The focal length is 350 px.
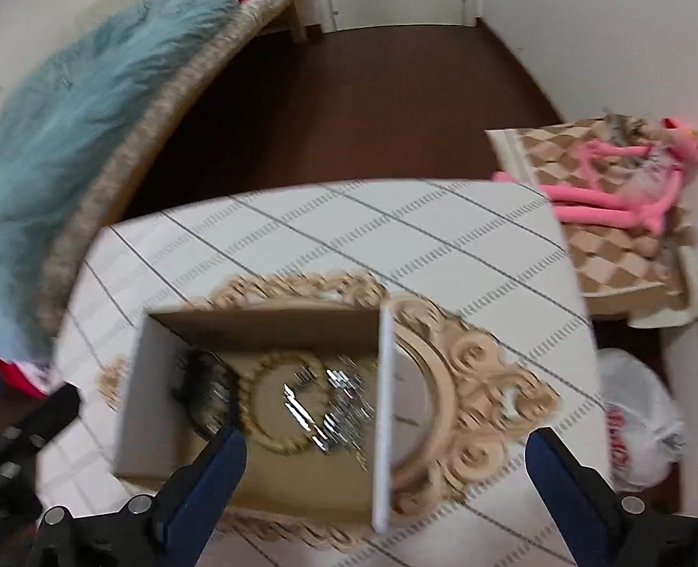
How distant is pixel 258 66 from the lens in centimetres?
166.1

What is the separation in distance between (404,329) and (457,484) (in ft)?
0.394

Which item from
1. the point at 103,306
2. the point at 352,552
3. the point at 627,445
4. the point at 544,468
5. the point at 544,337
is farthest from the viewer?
the point at 627,445

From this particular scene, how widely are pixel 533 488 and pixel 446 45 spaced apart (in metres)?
2.008

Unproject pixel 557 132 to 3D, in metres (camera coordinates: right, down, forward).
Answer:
(0.457, -0.366, 0.643)

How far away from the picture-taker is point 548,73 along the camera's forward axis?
3.193ft

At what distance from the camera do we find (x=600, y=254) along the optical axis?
50.7cm

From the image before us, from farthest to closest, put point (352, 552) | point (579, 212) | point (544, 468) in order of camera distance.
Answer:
point (579, 212) → point (352, 552) → point (544, 468)

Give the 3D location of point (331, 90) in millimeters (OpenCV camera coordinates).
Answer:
(-95, -838, 1347)

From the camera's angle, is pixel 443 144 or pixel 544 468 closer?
pixel 544 468

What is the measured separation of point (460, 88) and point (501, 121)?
0.280m

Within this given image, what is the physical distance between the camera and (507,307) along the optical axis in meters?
0.254

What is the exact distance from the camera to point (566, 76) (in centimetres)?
84.5

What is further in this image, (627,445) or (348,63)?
(348,63)

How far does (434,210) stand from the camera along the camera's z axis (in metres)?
0.314

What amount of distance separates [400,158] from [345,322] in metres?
0.941

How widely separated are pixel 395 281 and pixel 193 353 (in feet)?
0.558

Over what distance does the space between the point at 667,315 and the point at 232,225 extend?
70.9 centimetres

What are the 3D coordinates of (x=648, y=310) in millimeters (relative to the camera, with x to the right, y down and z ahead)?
(526, 27, 450)

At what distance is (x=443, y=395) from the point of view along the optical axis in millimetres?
228

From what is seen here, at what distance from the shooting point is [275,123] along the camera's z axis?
1.262 meters

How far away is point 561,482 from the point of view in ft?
0.237

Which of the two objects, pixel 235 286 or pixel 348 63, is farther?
pixel 348 63
